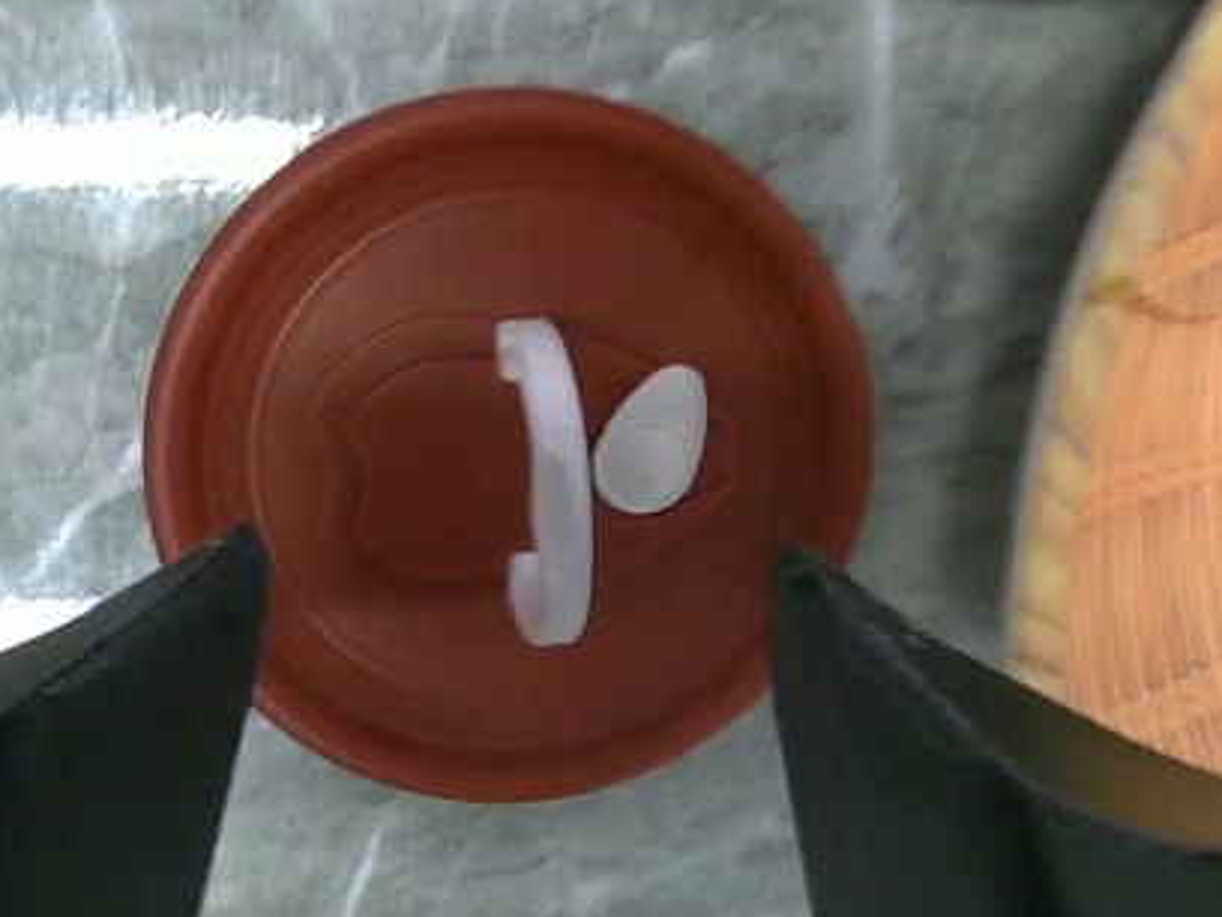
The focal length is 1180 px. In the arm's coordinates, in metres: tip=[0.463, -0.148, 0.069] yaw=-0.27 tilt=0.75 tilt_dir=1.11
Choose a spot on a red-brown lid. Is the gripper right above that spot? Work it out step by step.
Red-brown lid: at (333, 406)
Where the gripper would land: (485, 510)
Offset right in the picture: about -0.023 m
Offset up in the picture: about 0.015 m
Picture right, in the arm's axes = (cos(yaw), sin(yaw)) = (cos(-0.27), sin(-0.27)) = (0.964, -0.267)
Picture up, in the arm's axes = (-sin(yaw), cos(yaw)) = (0.267, 0.964)
Move = offset right * picture right + offset up * picture up = -0.023 * (0.964, -0.267) + 0.015 * (0.267, 0.964) = (-0.018, 0.021) m
Target = tip + move = (0.463, -0.148) + (-0.018, 0.021) = (0.445, -0.127) m
Length of the move = sqrt((-0.018)^2 + 0.021^2) = 0.028 m
Lined up (within 0.02 m)? 0.028 >= 0.02, so no
